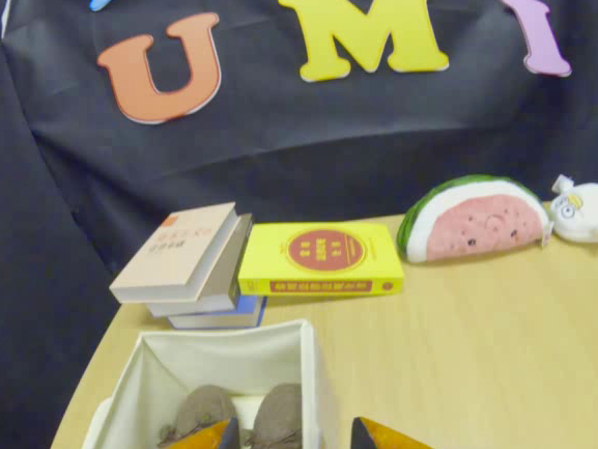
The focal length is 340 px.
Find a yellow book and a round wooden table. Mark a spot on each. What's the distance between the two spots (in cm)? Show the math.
Yellow book: at (320, 258), depth ≈ 54.7 cm
Round wooden table: at (543, 395), depth ≈ 31.4 cm
Gap across the image ≈ 34.5 cm
Depth gap = 54.7 - 31.4 = 23.3 cm
Distance = sqrt(gap across the image^2 + depth gap^2) = sqrt(34.5^2 + 23.3^2) = 41.6 cm
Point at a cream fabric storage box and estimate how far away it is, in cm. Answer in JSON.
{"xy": [309, 385], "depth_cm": 24.1}
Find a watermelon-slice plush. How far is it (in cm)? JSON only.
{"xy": [473, 219], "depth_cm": 50.7}
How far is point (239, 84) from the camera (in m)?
0.649
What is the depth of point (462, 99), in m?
0.625
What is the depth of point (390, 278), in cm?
51.3
